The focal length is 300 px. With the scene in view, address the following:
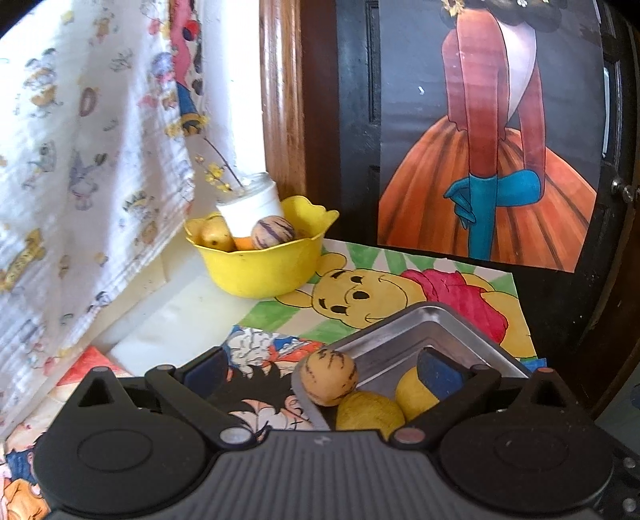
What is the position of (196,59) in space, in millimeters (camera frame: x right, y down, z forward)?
(-206, -356, 352)

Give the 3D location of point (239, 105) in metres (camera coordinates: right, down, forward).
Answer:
(-0.153, -0.319, 0.465)

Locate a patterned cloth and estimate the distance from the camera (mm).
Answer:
[80,179], 235 mm

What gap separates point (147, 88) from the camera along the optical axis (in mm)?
271

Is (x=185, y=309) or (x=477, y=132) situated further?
(x=477, y=132)

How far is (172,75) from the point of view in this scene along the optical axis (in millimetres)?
296

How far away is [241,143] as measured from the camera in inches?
19.82

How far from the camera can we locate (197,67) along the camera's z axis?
1.192 feet

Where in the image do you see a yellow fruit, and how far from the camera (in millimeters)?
(216, 235), 396 millimeters

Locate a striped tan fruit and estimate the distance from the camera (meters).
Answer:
[329, 376], 0.245 meters

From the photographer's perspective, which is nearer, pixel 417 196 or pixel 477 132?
pixel 477 132

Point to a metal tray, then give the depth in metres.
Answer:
(404, 332), 0.333 metres

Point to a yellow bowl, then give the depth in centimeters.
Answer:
(264, 259), 34.7 centimeters

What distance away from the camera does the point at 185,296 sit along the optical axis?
42.4 cm

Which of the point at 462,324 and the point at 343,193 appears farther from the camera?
the point at 343,193

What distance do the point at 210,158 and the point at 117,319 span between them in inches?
10.64

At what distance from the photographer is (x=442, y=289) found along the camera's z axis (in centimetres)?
42.7

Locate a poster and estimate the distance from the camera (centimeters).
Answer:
[492, 139], 54.8 centimeters

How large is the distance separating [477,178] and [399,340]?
50.0cm

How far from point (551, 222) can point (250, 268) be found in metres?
0.73

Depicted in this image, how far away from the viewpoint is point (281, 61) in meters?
0.40

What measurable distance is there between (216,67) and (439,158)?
0.51 m

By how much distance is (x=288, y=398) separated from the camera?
27.3 cm
